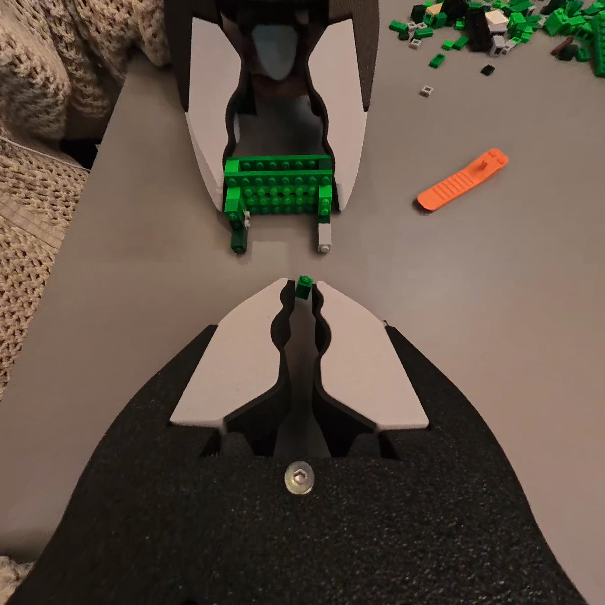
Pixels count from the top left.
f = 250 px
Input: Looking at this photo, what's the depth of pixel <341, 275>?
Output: about 164 mm
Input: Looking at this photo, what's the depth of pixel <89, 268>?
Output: about 167 mm
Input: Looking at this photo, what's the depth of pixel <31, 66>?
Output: about 201 mm
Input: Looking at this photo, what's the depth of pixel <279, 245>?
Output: about 172 mm
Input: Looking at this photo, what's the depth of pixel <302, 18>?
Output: about 129 mm
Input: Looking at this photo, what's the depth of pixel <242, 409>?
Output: about 65 mm
